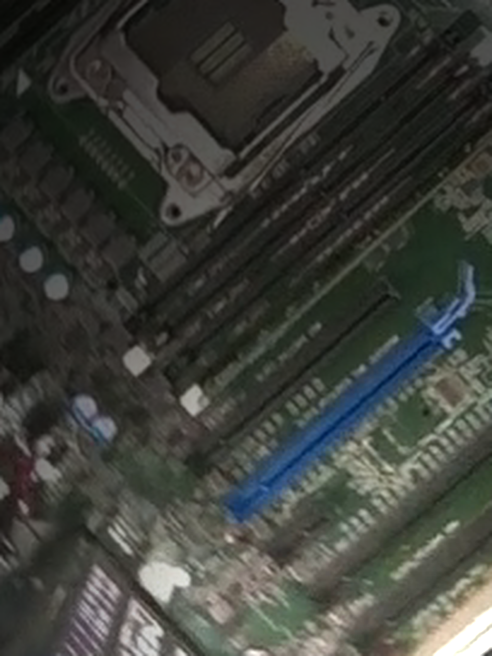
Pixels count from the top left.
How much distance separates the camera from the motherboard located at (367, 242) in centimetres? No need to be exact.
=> Approximately 32 cm.
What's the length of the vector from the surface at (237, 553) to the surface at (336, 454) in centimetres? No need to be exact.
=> roughly 5 cm
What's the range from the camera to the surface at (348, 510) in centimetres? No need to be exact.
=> Its depth is about 34 cm.
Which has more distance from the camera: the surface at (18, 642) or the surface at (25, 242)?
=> The surface at (25, 242) is deeper.
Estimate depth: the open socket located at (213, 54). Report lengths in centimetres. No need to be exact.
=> It's roughly 31 cm from the lens.
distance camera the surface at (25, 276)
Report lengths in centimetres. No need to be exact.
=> 32 cm, roughly.
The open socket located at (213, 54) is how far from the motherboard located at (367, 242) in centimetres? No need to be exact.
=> 8 cm or so.
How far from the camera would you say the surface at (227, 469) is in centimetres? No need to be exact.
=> Approximately 33 cm.
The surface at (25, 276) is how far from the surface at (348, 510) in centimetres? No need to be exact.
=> That's roughly 14 cm.
